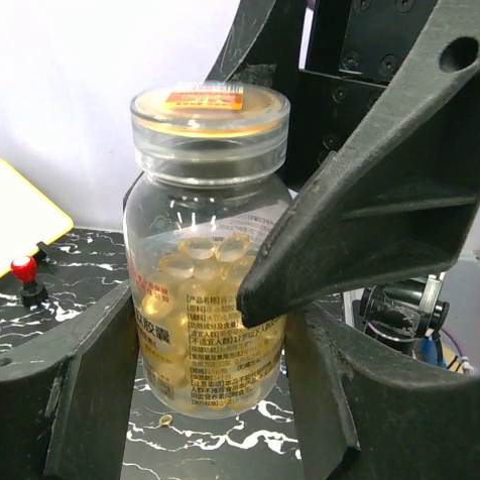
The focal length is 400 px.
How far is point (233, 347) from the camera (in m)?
0.11
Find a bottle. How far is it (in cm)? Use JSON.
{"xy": [209, 197], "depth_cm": 9.4}
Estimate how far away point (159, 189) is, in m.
0.10
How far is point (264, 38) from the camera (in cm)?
13.4
